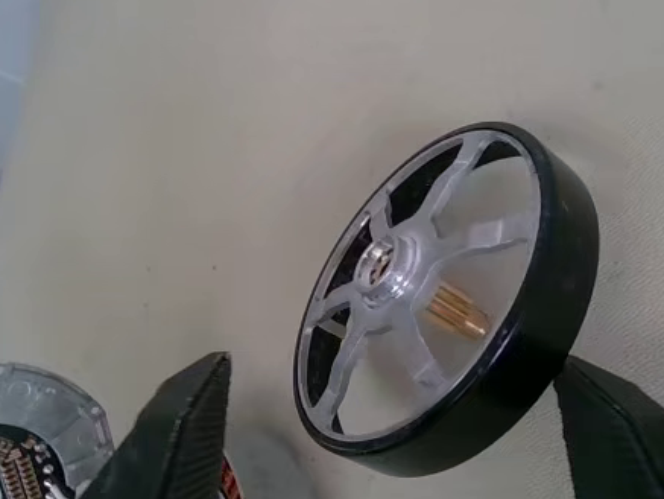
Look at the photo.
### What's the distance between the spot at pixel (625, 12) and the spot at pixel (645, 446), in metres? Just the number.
0.104

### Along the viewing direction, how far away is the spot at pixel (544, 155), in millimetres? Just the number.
109

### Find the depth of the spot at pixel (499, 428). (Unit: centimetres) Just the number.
10.0

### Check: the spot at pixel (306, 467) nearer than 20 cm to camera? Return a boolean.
True

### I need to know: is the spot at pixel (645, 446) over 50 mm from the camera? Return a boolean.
True

